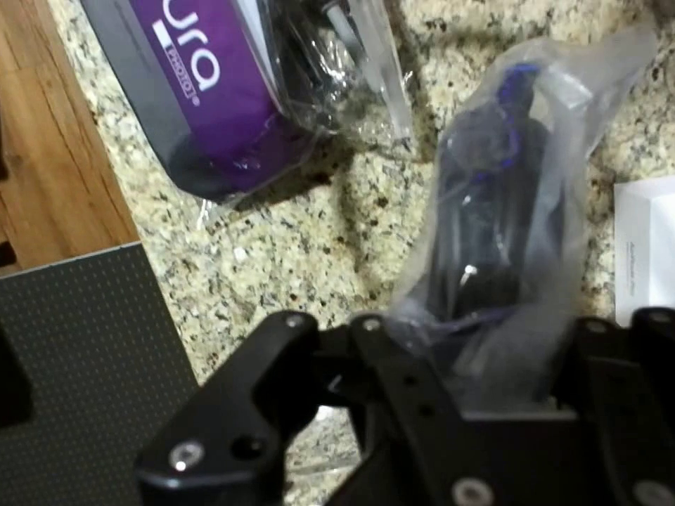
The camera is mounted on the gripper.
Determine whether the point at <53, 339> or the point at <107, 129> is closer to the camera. The point at <107, 129>
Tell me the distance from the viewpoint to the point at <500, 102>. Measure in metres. About 0.14 m
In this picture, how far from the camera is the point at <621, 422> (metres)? About 0.08 m
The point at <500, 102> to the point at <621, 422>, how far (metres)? About 0.09 m
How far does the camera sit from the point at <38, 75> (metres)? About 1.15 m
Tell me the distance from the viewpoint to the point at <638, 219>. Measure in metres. About 0.31 m
